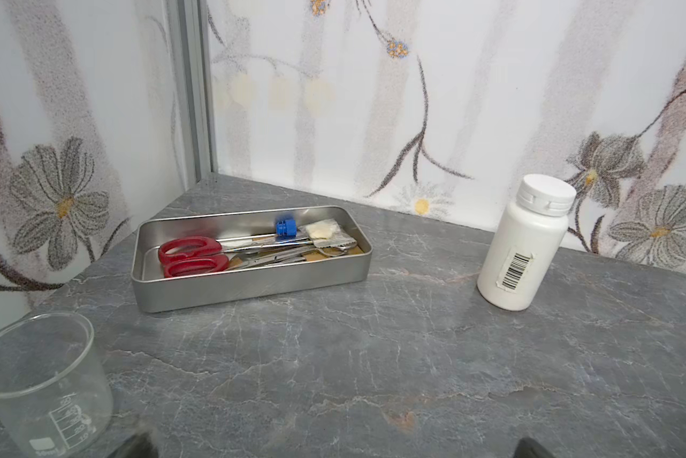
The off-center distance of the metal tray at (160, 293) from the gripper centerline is 13 cm to the left.
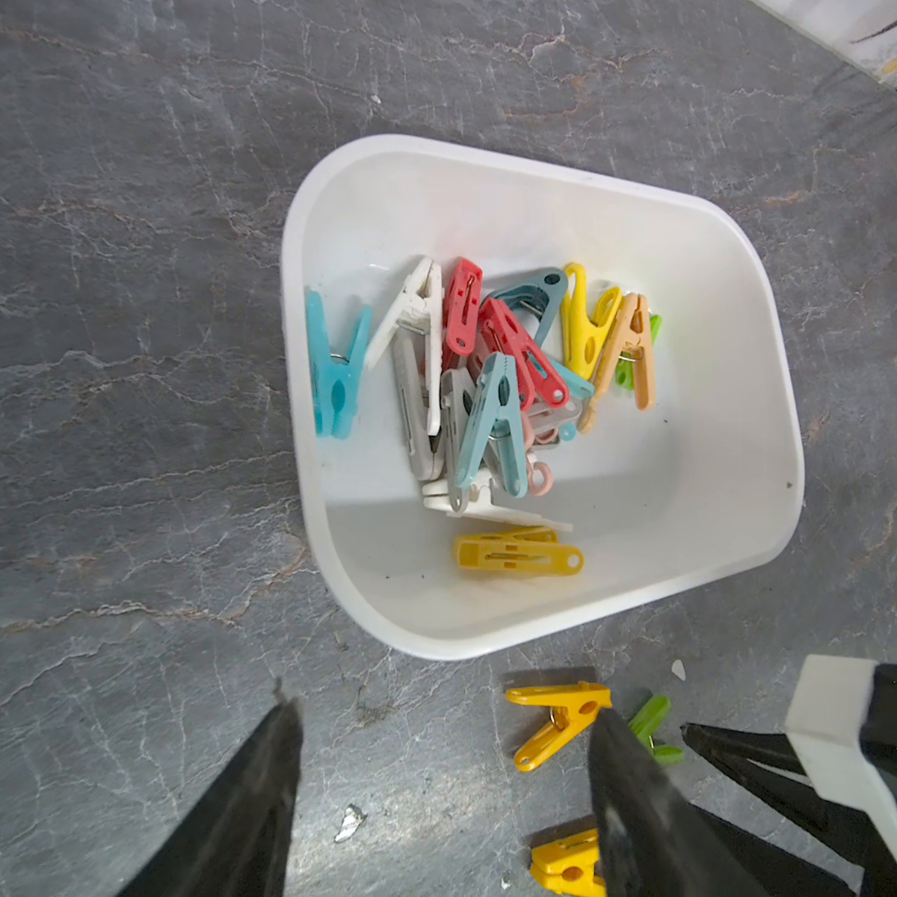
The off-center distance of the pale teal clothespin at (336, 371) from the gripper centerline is 4 cm to the left.
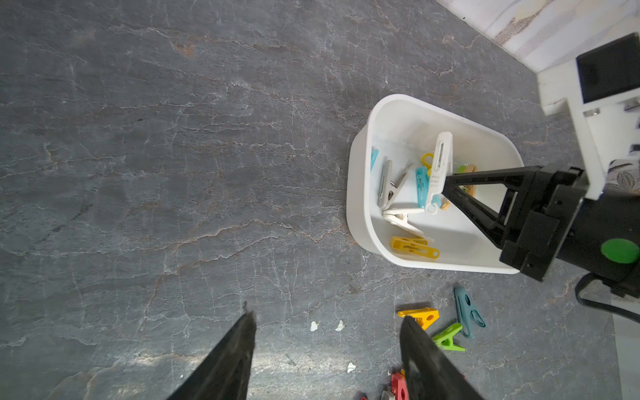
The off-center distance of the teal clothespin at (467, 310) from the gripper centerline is 18 cm to the right.
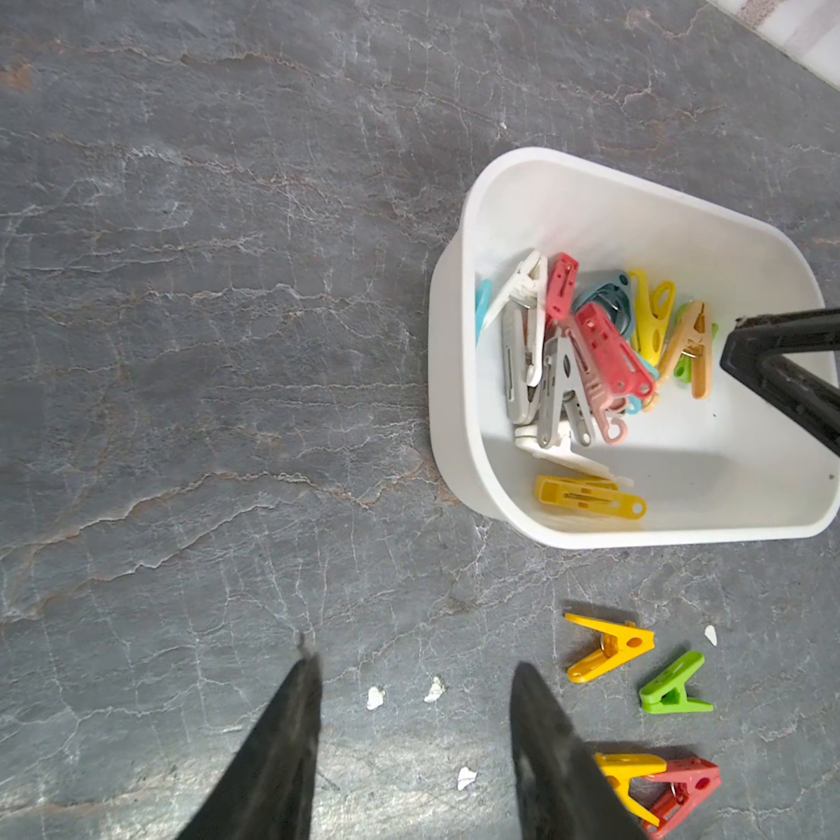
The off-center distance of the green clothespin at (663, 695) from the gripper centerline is 15 cm to the right.
